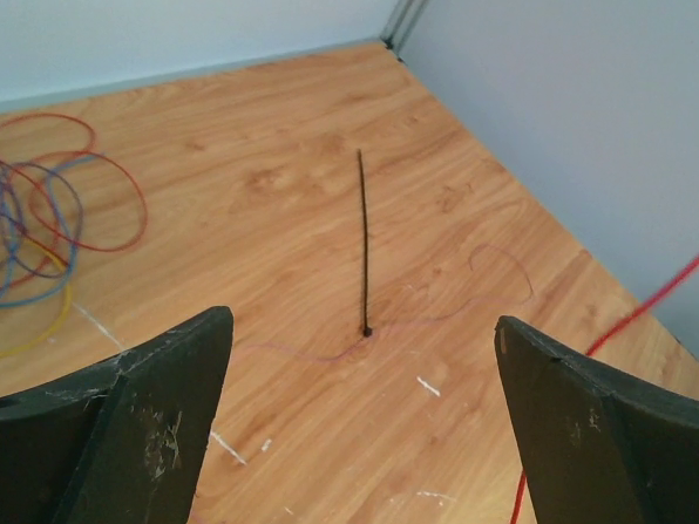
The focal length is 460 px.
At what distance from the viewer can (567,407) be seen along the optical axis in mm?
93

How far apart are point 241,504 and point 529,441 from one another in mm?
252

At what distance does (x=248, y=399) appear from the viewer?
0.345 m

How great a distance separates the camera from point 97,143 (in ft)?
1.352

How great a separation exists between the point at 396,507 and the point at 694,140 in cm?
57.7

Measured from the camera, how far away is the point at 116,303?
344 millimetres

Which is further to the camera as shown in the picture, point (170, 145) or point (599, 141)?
point (599, 141)

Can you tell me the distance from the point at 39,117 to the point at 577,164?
0.669 m

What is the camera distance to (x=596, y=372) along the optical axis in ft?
0.304

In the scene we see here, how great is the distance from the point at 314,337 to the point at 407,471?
132mm

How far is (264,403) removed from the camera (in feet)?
1.140

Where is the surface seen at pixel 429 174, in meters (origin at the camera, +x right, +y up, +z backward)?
(0.104, 0.113, -0.589)

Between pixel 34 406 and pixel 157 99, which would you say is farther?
pixel 157 99

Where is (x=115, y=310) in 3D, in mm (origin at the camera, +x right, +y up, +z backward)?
(-173, -35, -341)

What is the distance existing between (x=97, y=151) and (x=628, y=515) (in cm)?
45.1

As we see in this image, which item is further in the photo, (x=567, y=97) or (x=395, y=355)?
(x=567, y=97)

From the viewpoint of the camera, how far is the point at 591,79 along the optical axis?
615mm

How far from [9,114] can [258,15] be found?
29.1 centimetres

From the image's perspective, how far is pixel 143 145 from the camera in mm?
431

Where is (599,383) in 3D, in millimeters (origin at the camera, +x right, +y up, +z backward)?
(48, -23, -85)

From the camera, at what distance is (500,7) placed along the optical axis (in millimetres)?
652

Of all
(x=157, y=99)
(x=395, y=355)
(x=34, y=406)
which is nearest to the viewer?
(x=34, y=406)

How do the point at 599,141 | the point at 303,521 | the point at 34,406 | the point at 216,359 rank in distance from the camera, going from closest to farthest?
the point at 34,406 → the point at 216,359 → the point at 303,521 → the point at 599,141
